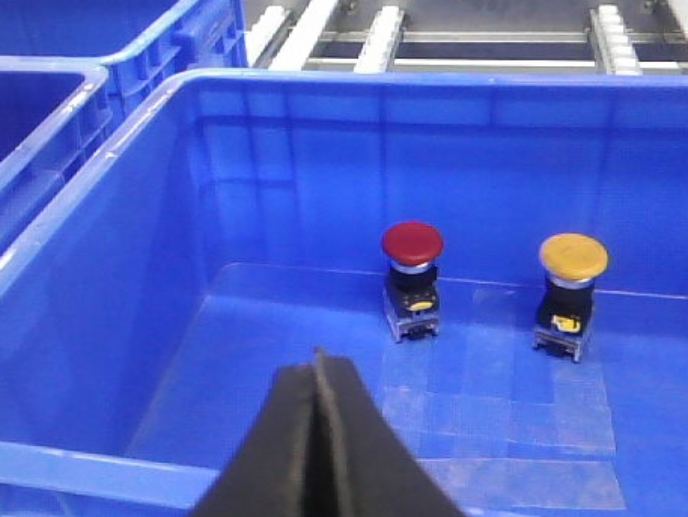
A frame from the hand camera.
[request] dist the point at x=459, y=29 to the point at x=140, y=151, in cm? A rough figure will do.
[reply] 76 cm
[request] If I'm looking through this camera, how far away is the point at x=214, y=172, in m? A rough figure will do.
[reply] 0.53 m
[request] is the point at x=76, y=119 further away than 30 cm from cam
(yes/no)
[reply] yes
